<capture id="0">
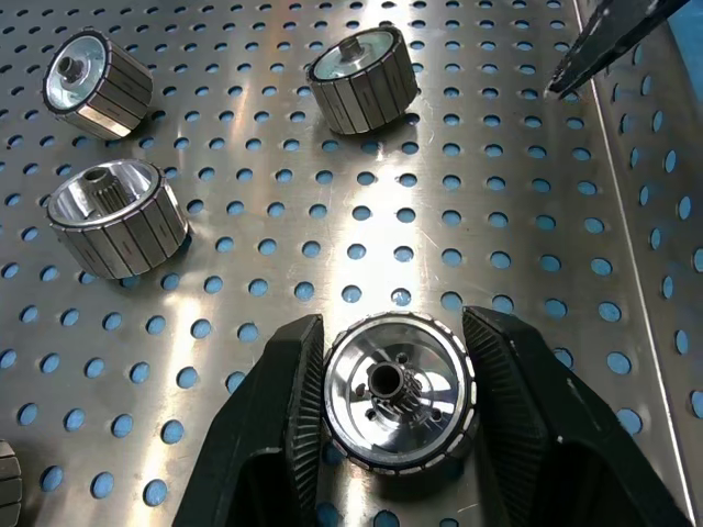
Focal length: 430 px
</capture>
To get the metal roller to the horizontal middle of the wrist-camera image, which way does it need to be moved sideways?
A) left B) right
B) right
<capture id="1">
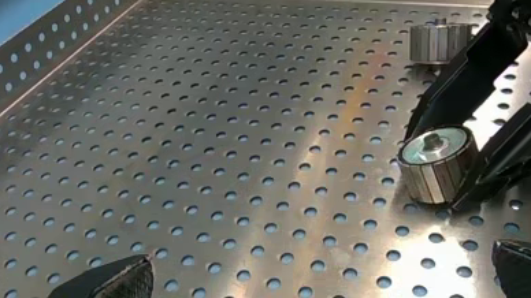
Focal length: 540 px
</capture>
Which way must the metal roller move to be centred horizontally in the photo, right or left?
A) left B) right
A) left
